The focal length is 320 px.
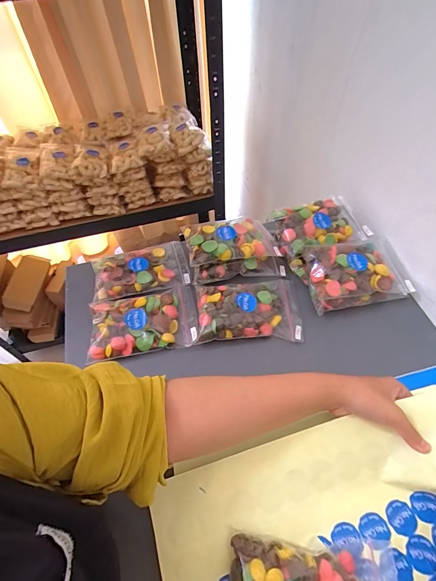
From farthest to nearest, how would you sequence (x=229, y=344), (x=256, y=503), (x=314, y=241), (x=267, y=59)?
1. (x=267, y=59)
2. (x=314, y=241)
3. (x=229, y=344)
4. (x=256, y=503)

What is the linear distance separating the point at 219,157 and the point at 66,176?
1.293ft

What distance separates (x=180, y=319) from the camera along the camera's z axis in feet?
1.498

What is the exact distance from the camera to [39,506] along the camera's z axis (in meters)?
0.195

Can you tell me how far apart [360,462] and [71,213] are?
2.869 feet

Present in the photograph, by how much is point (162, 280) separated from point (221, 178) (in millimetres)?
545

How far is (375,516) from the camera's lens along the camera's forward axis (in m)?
0.321

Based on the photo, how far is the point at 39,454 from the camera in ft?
0.706

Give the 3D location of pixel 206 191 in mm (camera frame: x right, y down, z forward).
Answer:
(-36, -293, 953)

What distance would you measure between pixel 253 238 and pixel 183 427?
11.90 inches

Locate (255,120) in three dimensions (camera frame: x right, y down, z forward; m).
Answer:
(0.114, -0.520, 0.978)

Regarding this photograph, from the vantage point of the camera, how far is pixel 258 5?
754 mm

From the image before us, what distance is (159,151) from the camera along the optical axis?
0.828 m

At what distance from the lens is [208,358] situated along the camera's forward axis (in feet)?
1.471

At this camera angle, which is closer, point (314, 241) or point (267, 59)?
point (314, 241)

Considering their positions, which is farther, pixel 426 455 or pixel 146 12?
pixel 146 12

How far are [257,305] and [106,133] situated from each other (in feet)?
2.423

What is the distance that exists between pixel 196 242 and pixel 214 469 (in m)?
0.293

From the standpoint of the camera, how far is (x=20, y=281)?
1228 millimetres

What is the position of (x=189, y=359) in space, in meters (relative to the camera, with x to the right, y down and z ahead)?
(-0.039, 0.095, 0.444)

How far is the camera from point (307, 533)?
0.313m

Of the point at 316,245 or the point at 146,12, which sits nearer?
the point at 316,245

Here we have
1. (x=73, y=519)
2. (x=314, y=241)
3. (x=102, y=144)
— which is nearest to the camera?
(x=73, y=519)
